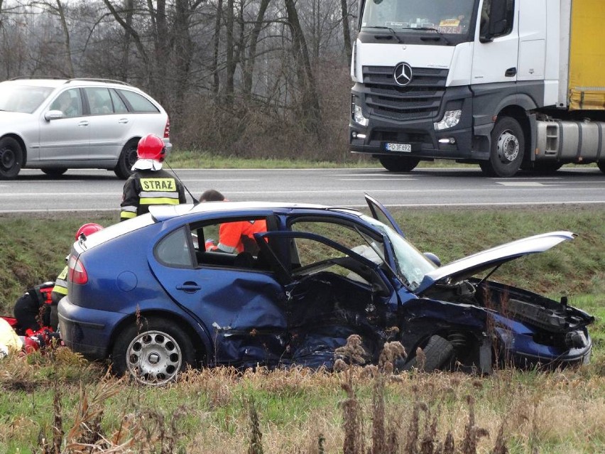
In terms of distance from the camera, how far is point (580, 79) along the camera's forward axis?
36.7 metres

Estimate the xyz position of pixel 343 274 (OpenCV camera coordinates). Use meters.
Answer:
(0.29, 0.34, 13.09)

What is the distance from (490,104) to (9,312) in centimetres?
1668

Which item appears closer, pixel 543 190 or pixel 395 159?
pixel 543 190

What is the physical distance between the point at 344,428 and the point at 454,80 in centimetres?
2638

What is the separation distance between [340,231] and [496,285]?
827 cm

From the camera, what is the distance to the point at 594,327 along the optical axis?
17687 millimetres

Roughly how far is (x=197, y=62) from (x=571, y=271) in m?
37.2

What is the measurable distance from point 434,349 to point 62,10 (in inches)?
2153

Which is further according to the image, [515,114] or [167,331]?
[515,114]

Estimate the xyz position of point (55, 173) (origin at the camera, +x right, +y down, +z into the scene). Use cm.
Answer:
(-464, -100, 3428)

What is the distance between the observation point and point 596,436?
9.55m

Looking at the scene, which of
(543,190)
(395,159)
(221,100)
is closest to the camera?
(543,190)

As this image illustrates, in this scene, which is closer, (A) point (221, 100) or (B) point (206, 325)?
(B) point (206, 325)

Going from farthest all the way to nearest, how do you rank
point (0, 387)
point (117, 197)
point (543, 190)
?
point (543, 190), point (117, 197), point (0, 387)

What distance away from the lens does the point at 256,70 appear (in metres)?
59.2

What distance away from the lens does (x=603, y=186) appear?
35875mm

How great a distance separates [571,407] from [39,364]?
13.5 feet

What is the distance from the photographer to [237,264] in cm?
1357

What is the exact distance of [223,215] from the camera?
13.3m

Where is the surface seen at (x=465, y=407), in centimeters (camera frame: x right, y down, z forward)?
(94, 104, 1052)

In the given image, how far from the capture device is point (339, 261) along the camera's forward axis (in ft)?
43.4

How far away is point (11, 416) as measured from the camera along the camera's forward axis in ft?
33.2
